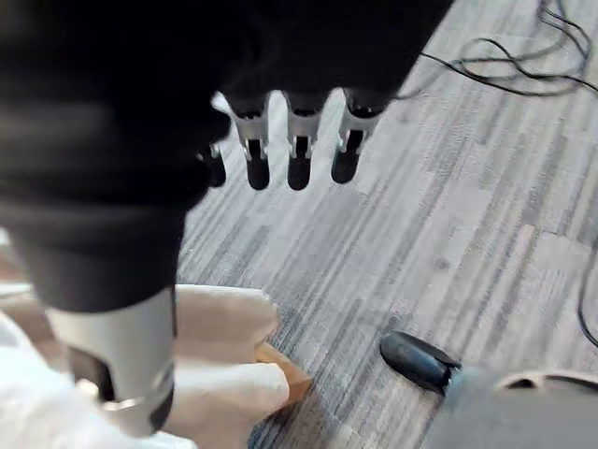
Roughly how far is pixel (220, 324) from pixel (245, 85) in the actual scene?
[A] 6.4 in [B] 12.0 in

[B] 12.0 in

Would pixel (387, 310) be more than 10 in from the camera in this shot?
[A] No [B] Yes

[B] Yes

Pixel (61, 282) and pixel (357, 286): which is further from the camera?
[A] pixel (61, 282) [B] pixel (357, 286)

[B] pixel (357, 286)

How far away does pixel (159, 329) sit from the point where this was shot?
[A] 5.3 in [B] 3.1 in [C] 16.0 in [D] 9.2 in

[B] 3.1 in

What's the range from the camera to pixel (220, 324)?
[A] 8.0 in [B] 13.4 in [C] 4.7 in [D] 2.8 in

[B] 13.4 in

